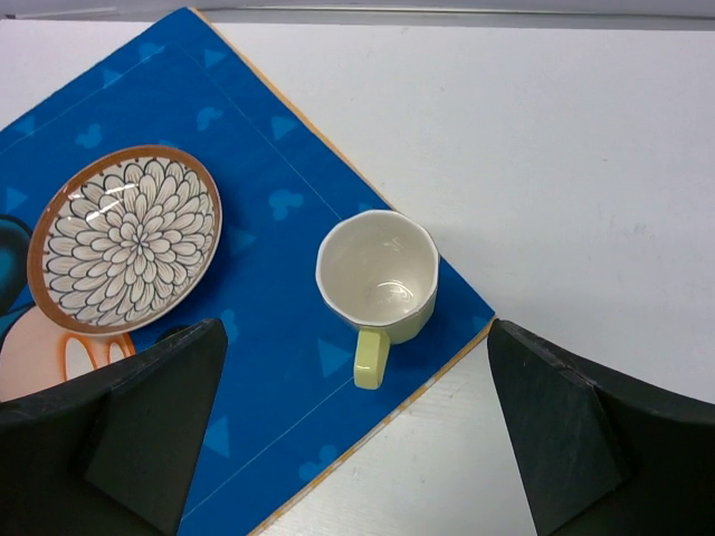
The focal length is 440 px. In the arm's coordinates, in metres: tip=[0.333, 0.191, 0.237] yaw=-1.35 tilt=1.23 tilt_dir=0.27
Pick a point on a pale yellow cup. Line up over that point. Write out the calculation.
Pale yellow cup: pixel (378, 259)
Going straight down, the gripper lands at: (401, 392)
Offset right in the image ≈ -0.010 m
Offset up in the image ≈ 0.094 m
Image right, in the arm's axes = (cos(yaw), sin(yaw)) = (cos(-1.35), sin(-1.35)) = (0.219, -0.976)
Image up, in the arm's axes = (-sin(yaw), cos(yaw)) = (0.976, 0.219)
Move = offset right × image right + offset up × image up = -0.010 × (0.219, -0.976) + 0.094 × (0.976, 0.219) = (0.090, 0.030) m
Goal = tip + move = (0.333, 0.191) + (0.090, 0.030) = (0.423, 0.221) m
Distance to move = √(0.090² + 0.030²) = 0.095 m
Lined up before the move (within 0.02 m)? 0.095 ≥ 0.02, so no
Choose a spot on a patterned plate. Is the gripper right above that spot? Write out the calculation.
Patterned plate: pixel (125, 239)
Going straight down, the gripper lands at: (401, 392)
Offset right in the image ≈ -0.278 m
Offset up in the image ≈ 0.158 m
Image right, in the arm's axes = (cos(yaw), sin(yaw)) = (cos(-1.35), sin(-1.35)) = (0.219, -0.976)
Image up, in the arm's axes = (-sin(yaw), cos(yaw)) = (0.976, 0.219)
Move = offset right × image right + offset up × image up = -0.278 × (0.219, -0.976) + 0.158 × (0.976, 0.219) = (0.093, 0.306) m
Goal = tip + move = (0.333, 0.191) + (0.093, 0.306) = (0.426, 0.497) m
Distance to move = √(0.093² + 0.306²) = 0.320 m
Lined up (within 0.02 m)? 0.320 ≥ 0.02, so no
